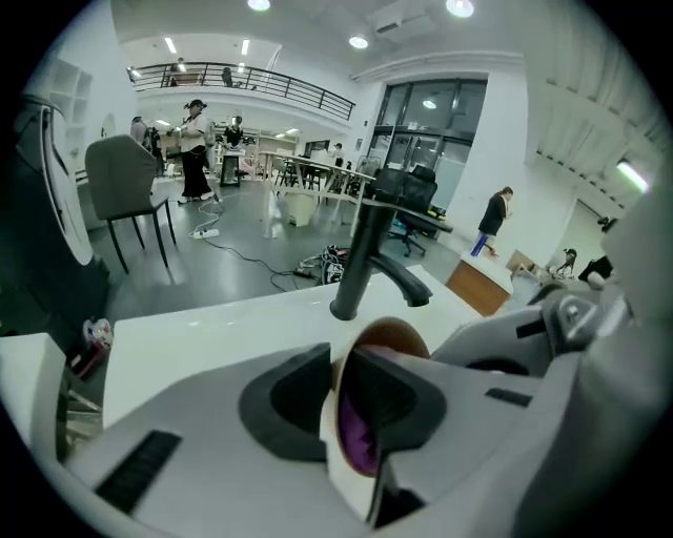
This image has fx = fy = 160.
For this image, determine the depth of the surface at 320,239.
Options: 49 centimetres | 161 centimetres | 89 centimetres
161 centimetres
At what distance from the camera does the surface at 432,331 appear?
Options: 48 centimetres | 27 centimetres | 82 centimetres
27 centimetres
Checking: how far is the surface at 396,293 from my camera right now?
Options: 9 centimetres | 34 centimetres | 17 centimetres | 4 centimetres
34 centimetres
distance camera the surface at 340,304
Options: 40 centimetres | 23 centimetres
23 centimetres
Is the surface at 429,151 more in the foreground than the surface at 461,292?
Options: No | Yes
No
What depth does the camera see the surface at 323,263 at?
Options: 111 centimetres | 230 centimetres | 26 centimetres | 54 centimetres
111 centimetres
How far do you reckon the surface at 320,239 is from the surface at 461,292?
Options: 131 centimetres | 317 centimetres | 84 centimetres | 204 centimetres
131 centimetres
